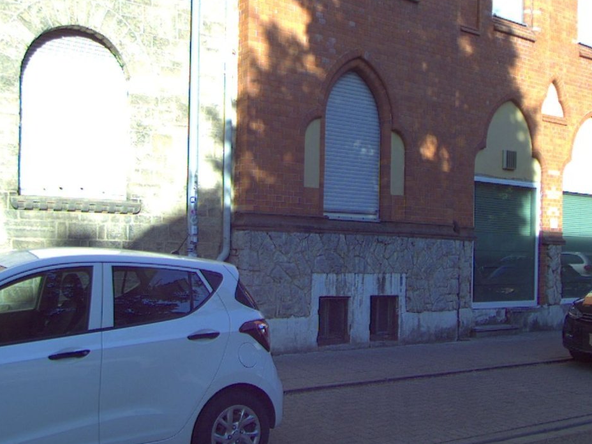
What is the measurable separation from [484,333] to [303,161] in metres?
4.48

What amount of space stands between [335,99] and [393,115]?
1.02 m

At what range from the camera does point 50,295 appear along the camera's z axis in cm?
476

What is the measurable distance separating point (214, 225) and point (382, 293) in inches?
126

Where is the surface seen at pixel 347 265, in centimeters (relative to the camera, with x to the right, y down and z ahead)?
(74, 63, 953)

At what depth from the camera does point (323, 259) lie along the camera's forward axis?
922cm

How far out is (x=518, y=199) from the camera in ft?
108

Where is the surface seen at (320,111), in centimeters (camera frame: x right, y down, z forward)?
(33, -156, 944)

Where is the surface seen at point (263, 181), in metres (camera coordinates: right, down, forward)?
(-0.47, -0.54, 8.73)

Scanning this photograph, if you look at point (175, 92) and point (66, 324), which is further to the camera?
point (175, 92)

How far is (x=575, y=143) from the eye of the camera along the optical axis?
14036 millimetres

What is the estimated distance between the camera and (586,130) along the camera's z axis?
1426cm

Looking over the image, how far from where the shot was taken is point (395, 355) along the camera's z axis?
8.62 meters

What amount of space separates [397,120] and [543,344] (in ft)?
13.3

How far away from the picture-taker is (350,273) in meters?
9.57

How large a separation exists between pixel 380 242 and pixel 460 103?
3282mm

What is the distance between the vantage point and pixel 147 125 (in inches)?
311

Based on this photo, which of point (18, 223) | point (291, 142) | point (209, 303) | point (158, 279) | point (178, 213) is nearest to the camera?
point (209, 303)

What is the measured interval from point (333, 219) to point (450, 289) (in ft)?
9.18

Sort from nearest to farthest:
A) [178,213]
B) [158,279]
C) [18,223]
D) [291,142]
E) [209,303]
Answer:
[209,303] → [158,279] → [18,223] → [178,213] → [291,142]

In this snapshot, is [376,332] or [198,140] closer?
[198,140]

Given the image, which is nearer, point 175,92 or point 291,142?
point 175,92

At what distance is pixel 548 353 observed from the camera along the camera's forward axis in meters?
9.73
